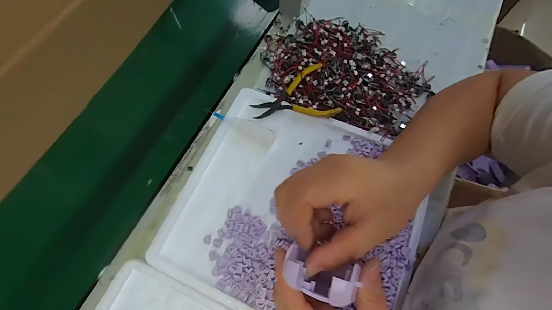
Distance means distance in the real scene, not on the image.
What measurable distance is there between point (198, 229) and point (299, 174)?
0.18m

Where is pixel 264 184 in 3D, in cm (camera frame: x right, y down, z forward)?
(-1.4, 3.7, 32.8)

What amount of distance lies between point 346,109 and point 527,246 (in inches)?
9.03

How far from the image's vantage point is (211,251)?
0.30m

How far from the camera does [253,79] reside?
1.333 feet

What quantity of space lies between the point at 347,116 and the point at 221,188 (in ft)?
0.64

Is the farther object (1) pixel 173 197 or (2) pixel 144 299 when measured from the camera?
(1) pixel 173 197

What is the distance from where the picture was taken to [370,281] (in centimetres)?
18.7

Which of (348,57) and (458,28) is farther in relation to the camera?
(458,28)

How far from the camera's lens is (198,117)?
0.40 m

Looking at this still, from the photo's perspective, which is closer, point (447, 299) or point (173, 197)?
point (447, 299)

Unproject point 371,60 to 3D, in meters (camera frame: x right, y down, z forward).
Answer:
(0.135, -0.134, 0.369)

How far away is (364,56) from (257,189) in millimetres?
235

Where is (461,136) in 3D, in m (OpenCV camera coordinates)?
(0.187, -0.018, 0.263)

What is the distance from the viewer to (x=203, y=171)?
331 millimetres

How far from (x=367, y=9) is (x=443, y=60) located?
0.527 ft

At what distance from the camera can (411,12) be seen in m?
0.47

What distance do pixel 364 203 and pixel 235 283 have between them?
18.4 cm

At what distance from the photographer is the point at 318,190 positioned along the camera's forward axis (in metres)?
0.17

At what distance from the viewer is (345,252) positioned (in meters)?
0.18

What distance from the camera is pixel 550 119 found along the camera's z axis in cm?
22.3

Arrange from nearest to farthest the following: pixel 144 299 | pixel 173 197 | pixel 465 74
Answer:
pixel 144 299 → pixel 173 197 → pixel 465 74

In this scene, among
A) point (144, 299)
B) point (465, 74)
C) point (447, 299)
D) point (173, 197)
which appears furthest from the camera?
point (465, 74)
